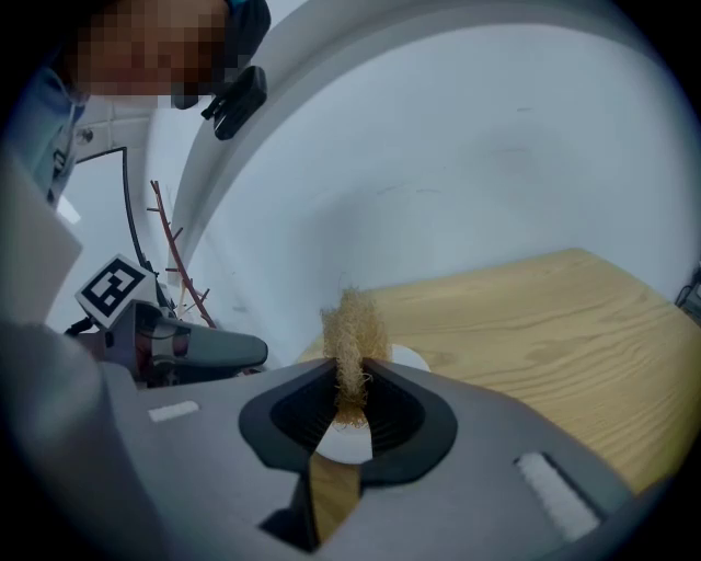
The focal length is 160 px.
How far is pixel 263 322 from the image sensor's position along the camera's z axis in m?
0.860

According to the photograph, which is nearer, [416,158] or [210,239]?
[416,158]

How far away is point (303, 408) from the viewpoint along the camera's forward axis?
6.6 centimetres

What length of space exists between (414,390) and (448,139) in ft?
1.414

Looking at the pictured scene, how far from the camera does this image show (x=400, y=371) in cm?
8.2

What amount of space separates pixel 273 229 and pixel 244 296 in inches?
20.31

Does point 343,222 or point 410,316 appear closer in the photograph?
point 410,316

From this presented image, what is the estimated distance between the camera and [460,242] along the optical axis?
0.330m

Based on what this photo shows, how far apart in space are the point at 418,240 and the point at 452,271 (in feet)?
0.363

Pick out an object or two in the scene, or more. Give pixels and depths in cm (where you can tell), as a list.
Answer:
- plate (342, 441)
- scrubber (352, 325): 11.5 cm

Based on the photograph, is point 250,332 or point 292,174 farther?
point 250,332

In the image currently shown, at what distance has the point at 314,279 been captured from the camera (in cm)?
55.1

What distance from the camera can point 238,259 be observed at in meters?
0.727

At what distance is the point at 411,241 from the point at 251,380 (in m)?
0.391

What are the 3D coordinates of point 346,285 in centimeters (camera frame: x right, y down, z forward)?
(-1.4, 2.4, 50.1)

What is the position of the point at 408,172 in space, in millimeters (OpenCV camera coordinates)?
(126, -234, 322)

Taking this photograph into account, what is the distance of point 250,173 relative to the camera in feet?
1.628

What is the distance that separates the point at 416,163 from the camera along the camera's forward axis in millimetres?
307
